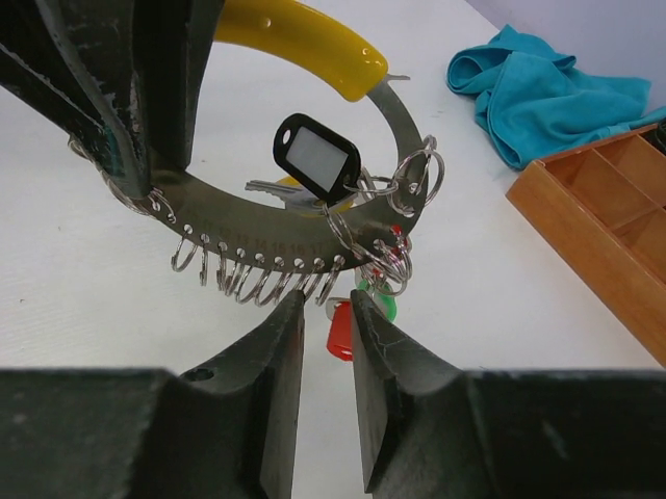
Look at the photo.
- The yellow segment at (287, 30) — left of the gripper or not?
- yes
- What's the fingertip-to-target distance if the target is the teal cloth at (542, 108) in meters?
- roughly 0.412m
- how much further does the gripper need to advance to be level with the yellow segment at (287, 30)
(in meters)
- roughly 0.050m
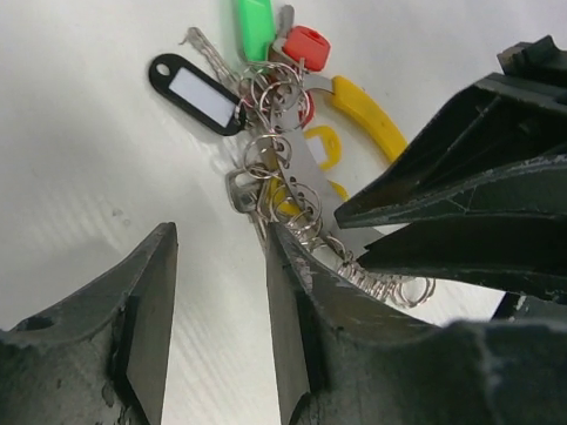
- The yellow segment at (351, 100) — left of the gripper or not?
- no
- how much further does the gripper need to advance to be level with the yellow segment at (351, 100)
(in meters)
- roughly 0.104m
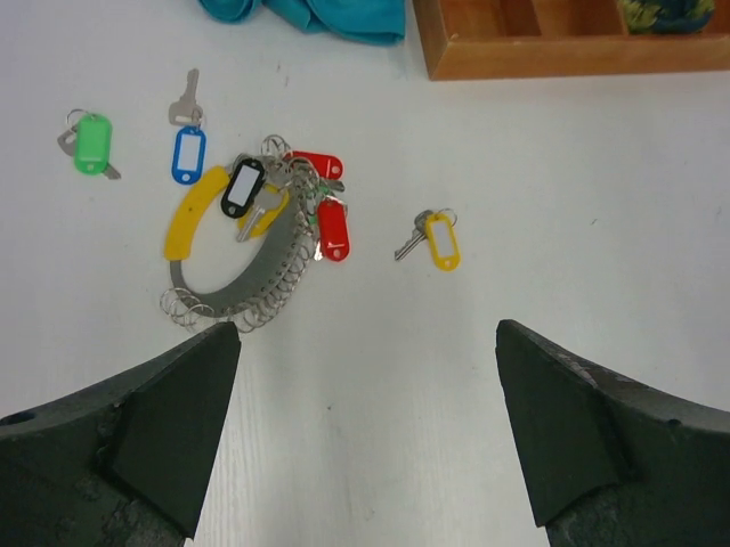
- The yellow segment at (178, 244) — left of the gripper or not?
- yes
- how much further does the gripper need to advance to be level with the yellow-tagged key at (439, 227)
(in meters)
- roughly 0.181m
